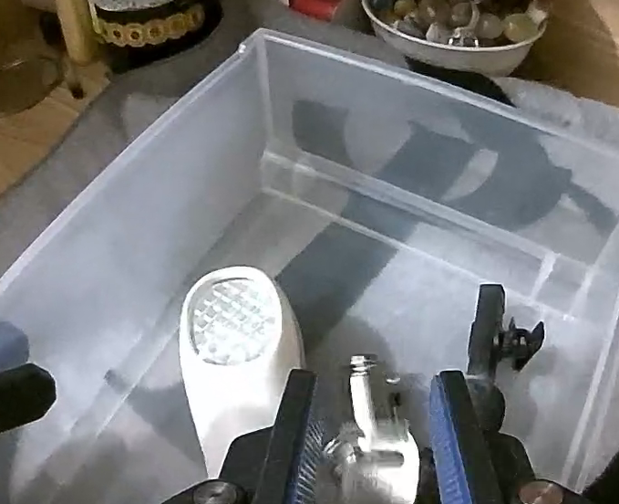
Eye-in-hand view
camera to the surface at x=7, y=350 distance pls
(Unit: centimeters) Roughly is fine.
15 cm from the camera.

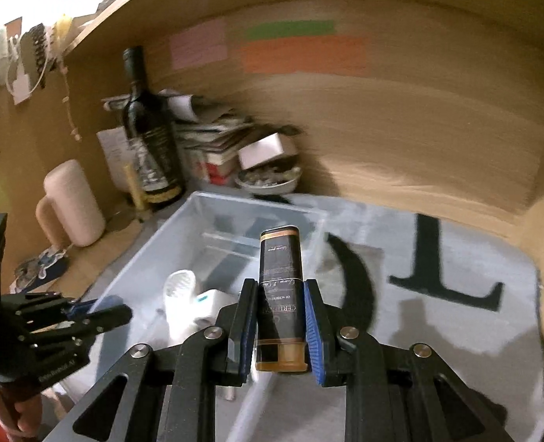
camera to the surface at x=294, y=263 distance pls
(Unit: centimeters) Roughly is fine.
12 cm from the camera.

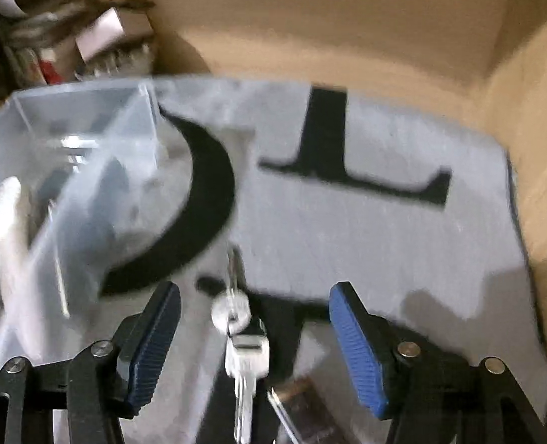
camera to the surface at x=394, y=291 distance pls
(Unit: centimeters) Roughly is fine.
19 cm from the camera.

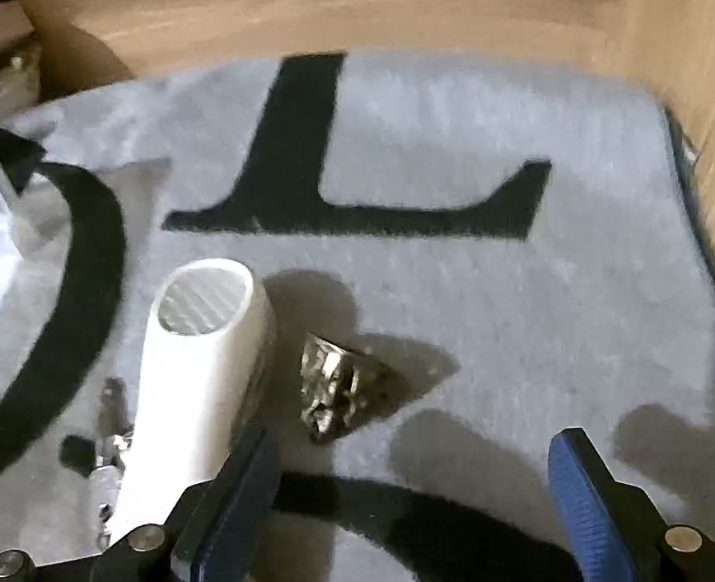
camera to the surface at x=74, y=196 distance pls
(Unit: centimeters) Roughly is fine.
25 cm from the camera.

